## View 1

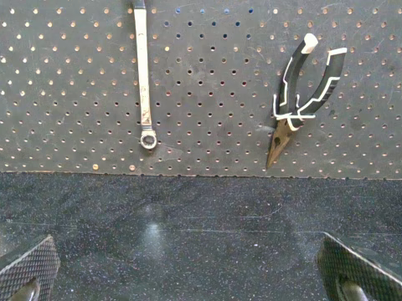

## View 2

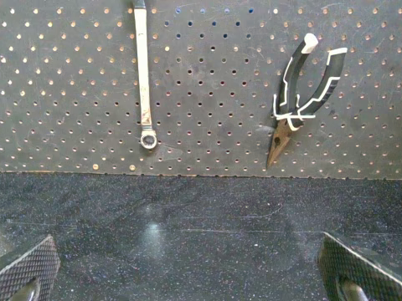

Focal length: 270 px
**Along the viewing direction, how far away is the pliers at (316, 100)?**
29.6 centimetres or so.

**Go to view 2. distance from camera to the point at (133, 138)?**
Roughly 35.7 centimetres.

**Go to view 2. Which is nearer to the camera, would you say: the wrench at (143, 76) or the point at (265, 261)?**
I'd say the point at (265, 261).

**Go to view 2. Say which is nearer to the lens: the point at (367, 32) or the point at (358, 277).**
That would be the point at (358, 277).

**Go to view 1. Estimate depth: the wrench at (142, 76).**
The depth is 31.0 centimetres.

